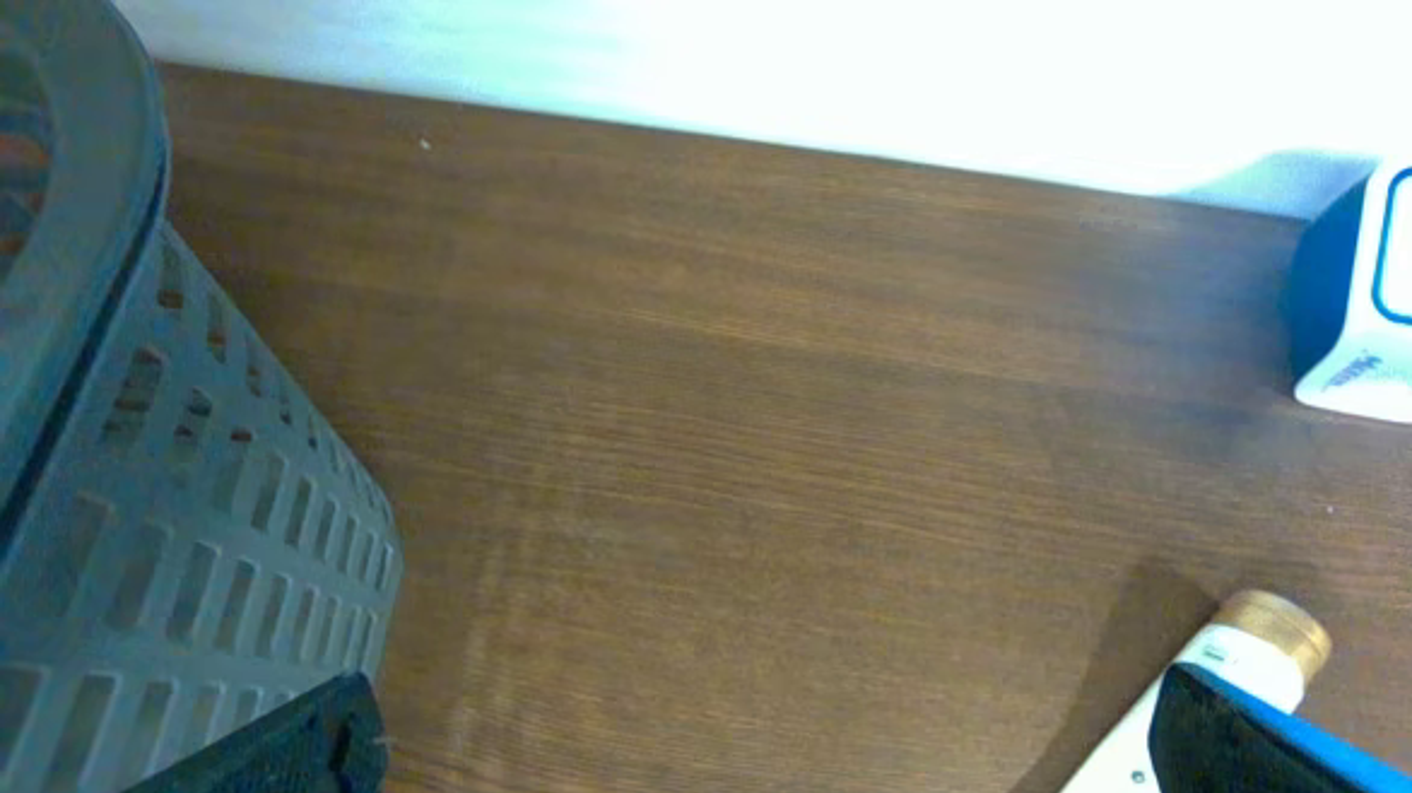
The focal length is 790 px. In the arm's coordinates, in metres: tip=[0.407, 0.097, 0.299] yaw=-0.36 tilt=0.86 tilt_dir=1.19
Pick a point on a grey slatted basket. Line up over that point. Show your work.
Grey slatted basket: pixel (201, 545)
Spot straight below the gripper: (747, 755)
Offset right in the picture ≈ -0.158 m
Offset up in the picture ≈ 0.051 m
Picture right, in the arm's axes = (cos(yaw), sin(yaw)) = (cos(-0.36), sin(-0.36)) = (0.936, -0.352)
Picture up, in the arm's axes = (-sin(yaw), cos(yaw)) = (0.352, 0.936)
Move = offset right × picture right + offset up × picture up = -0.158 × (0.936, -0.352) + 0.051 × (0.352, 0.936) = (-0.130, 0.103) m
Target = tip + move = (0.407, 0.097) + (-0.130, 0.103) = (0.277, 0.200) m
Length of the move = √((-0.130)² + 0.103²) = 0.166 m
Lined up before moving (within 0.02 m)? 0.166 ≥ 0.02, so no
